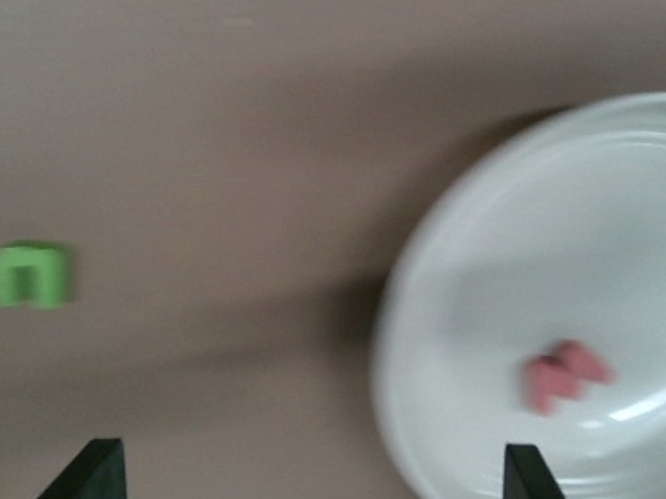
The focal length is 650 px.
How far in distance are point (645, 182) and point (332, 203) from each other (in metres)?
0.12

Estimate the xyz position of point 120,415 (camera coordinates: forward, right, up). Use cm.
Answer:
(26.8, -8.6, -6.7)

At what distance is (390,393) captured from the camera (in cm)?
24.4

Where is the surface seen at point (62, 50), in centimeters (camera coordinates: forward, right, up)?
(21.8, -9.1, 6.7)

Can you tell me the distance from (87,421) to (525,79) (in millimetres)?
219

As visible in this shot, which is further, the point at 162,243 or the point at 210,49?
the point at 162,243

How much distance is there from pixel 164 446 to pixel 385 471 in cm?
9.6

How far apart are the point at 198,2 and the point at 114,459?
0.481ft

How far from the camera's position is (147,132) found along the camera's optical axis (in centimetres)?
22.9

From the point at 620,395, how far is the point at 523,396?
0.04 m

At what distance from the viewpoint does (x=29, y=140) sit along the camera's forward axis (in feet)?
0.75

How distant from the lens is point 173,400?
267mm

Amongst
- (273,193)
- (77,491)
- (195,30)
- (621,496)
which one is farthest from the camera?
(621,496)

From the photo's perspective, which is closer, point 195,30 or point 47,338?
point 195,30

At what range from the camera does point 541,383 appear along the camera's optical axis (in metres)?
0.27

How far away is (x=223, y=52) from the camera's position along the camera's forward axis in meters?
0.22

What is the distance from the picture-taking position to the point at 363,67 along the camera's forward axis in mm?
225

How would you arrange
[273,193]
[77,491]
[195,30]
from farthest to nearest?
[273,193] → [195,30] → [77,491]

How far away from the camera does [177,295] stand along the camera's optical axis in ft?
0.82

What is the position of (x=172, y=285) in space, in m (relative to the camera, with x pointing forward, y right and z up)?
(0.250, -0.061, -0.013)

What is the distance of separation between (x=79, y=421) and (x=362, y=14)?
195 millimetres

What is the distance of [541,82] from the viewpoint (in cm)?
23.0
